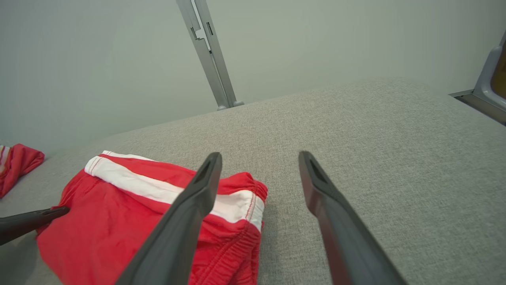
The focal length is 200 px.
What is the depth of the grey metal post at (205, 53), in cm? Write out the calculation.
Real span ~ 6.9 cm
Edges: (198, 56), (219, 48)
Apparent span = sqrt((219 - 198)**2 + (56 - 48)**2) = 22 px
Distance from the camera = focal length * real span / apparent span = 200 * 6.9 / 22 = 62.7 cm
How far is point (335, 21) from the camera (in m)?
0.552
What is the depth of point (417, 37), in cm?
59.5
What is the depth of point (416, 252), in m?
0.139
